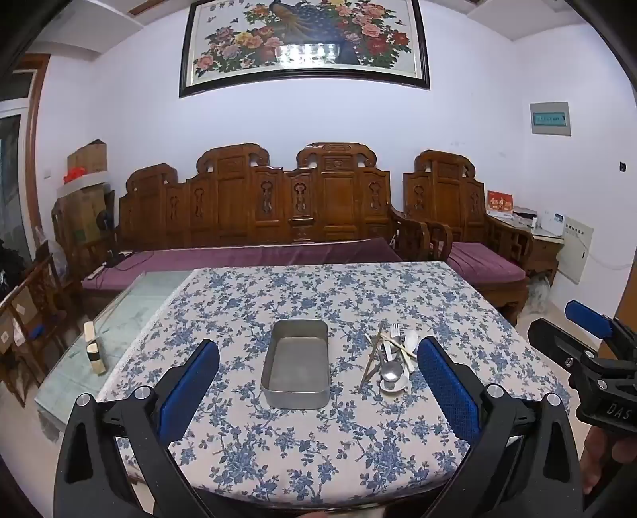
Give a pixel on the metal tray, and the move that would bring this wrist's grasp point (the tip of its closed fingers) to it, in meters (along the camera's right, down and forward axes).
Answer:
(297, 365), offset (-0.044, 0.166, 0.364)

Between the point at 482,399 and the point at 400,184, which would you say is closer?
the point at 482,399

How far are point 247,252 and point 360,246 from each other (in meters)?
0.69

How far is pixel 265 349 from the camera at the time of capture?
1.778 feet

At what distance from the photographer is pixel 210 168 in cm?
148.3

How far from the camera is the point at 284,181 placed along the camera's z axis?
1515 millimetres

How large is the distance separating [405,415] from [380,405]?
0.05 metres

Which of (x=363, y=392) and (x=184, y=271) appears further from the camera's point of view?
(x=184, y=271)

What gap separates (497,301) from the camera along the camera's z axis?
112.3 centimetres

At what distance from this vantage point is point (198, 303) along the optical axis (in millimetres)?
717

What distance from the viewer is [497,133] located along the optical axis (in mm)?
1364

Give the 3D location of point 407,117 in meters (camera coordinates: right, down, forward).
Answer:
(0.621, -1.070, 1.386)

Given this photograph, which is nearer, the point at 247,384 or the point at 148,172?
the point at 247,384

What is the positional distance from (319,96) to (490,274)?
1519 millimetres

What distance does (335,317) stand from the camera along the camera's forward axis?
65.3 cm

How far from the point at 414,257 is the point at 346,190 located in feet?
2.17

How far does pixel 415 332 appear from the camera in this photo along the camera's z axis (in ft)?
1.81

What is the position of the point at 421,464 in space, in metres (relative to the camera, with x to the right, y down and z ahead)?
(0.163, 0.305, 0.271)
